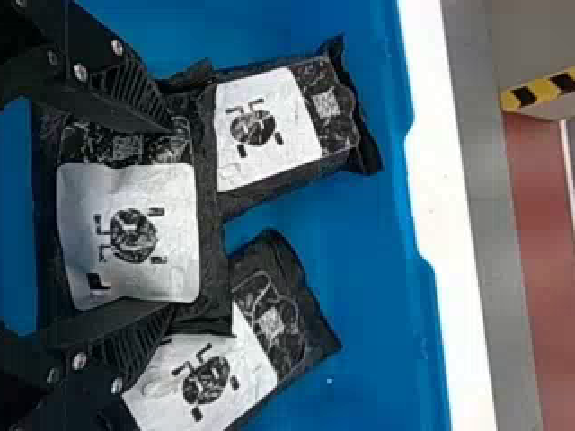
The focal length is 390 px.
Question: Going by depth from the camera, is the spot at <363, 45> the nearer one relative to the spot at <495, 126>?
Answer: yes

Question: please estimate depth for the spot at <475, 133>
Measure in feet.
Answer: 6.2 feet

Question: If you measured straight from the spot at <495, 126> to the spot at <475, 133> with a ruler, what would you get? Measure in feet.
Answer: 0.7 feet

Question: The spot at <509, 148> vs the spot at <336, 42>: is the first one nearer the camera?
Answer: no

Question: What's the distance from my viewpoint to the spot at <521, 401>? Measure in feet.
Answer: 6.3 feet

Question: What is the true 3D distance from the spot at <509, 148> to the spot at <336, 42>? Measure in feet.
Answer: 7.6 feet

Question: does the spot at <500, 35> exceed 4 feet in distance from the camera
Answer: yes

